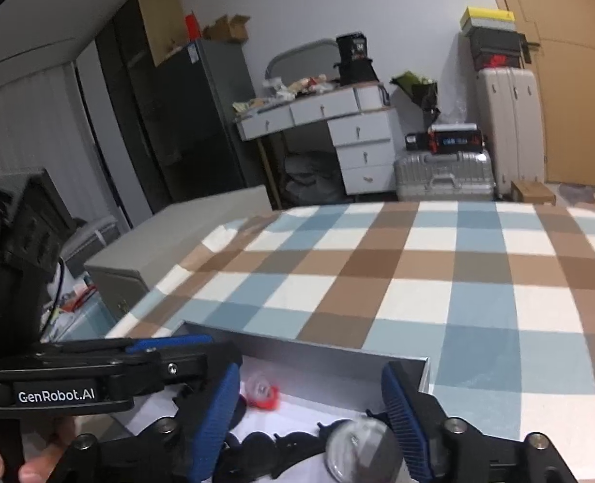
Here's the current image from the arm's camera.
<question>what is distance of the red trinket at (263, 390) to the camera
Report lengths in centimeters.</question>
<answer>Close to 18.9 centimeters.</answer>
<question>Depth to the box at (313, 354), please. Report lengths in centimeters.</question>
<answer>15.7 centimeters, roughly.</answer>
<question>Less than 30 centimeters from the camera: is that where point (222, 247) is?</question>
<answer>No.</answer>
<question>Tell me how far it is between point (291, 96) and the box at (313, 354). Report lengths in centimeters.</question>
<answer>Around 176.9 centimeters.</answer>
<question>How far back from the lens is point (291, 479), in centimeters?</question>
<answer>13.4 centimeters from the camera.</answer>
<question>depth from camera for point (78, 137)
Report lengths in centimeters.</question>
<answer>252.6 centimeters from the camera.</answer>
